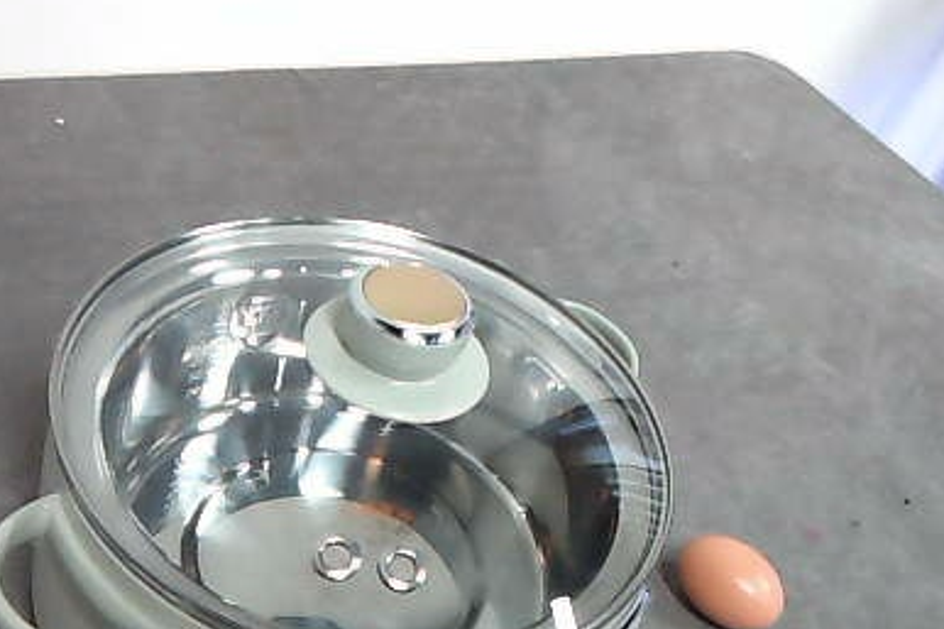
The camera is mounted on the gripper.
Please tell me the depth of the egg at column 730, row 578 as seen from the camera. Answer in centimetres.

57.3 centimetres

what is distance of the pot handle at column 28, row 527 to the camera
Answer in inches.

14.6 inches

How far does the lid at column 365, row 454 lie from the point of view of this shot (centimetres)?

55.6 centimetres

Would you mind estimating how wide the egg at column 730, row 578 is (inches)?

2.3 inches

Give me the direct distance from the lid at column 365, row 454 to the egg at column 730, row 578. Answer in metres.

0.198 metres

